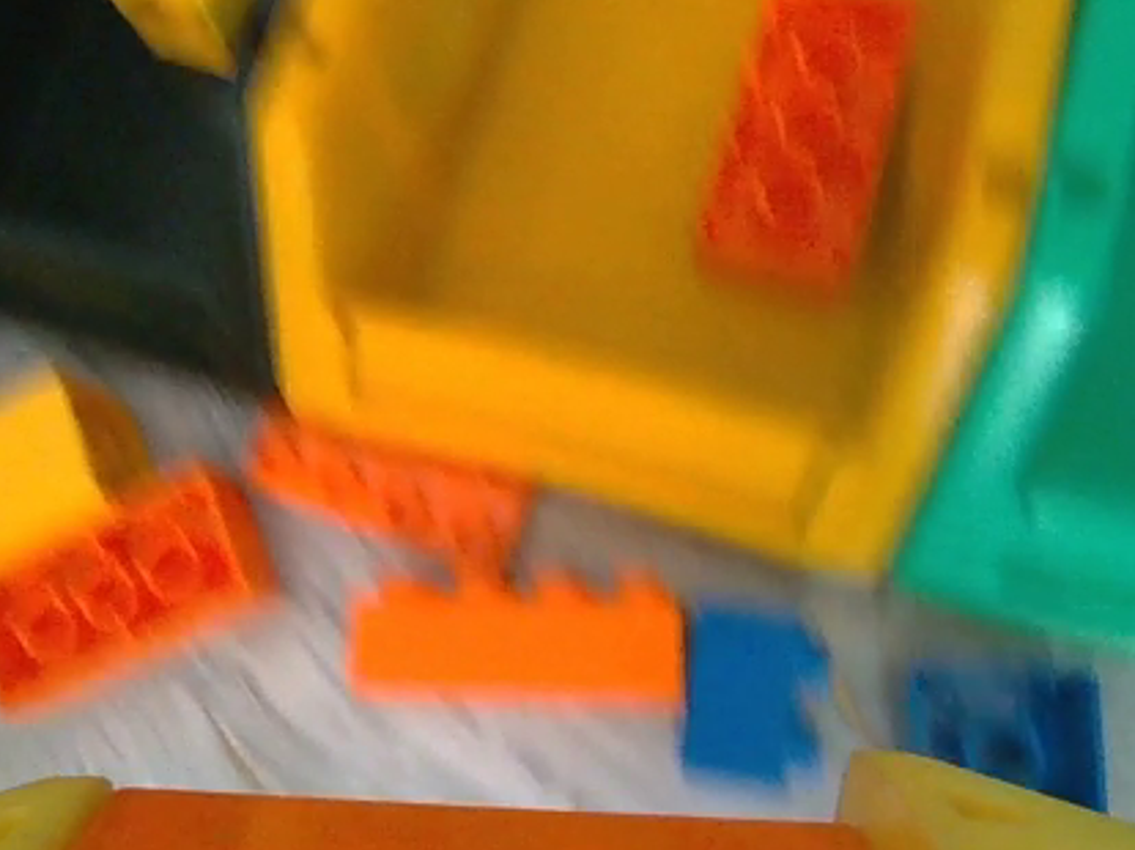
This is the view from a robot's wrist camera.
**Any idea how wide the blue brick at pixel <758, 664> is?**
Around 0.020 meters

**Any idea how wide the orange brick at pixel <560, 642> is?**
Around 0.020 meters

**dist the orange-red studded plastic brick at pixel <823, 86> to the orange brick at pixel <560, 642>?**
Around 0.125 meters

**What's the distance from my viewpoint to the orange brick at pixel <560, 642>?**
Around 0.200 meters

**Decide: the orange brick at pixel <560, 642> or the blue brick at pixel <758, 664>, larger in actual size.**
The orange brick

